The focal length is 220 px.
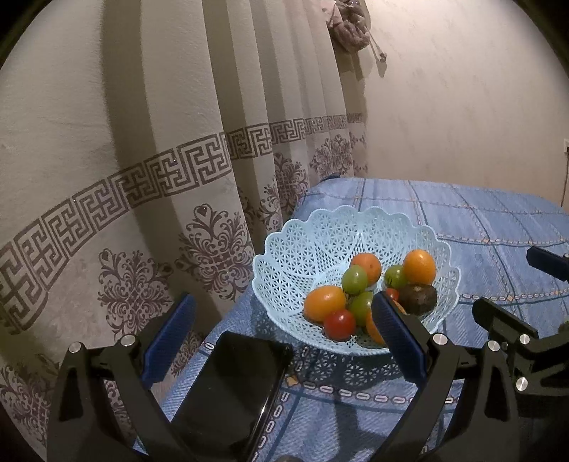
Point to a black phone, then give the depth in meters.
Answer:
(230, 394), 0.147 meters

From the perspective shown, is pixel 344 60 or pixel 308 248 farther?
pixel 344 60

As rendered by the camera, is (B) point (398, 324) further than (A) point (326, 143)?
No

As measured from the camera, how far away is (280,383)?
15.8cm

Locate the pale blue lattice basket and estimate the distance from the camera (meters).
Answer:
(305,245), 0.288 meters

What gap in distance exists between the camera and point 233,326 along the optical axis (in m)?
0.221

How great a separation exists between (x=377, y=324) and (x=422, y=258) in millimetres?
132

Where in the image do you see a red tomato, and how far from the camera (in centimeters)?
(340,323), 17.2 centimeters

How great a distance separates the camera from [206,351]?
7.60 inches

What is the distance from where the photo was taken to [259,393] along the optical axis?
5.80 inches

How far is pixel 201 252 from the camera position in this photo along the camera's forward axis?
0.250 meters

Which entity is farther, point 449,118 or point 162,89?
point 449,118

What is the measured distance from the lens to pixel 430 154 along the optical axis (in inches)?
36.08

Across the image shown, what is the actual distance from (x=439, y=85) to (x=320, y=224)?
1.129 metres

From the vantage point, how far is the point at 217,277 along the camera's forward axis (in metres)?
0.267

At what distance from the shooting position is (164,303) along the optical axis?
10.52 inches

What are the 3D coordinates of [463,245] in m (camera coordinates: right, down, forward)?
(0.283, 0.019, 0.255)

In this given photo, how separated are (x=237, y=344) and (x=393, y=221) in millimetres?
243

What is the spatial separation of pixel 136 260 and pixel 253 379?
0.194 metres

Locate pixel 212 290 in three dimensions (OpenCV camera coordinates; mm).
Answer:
(-94, 77, 279)
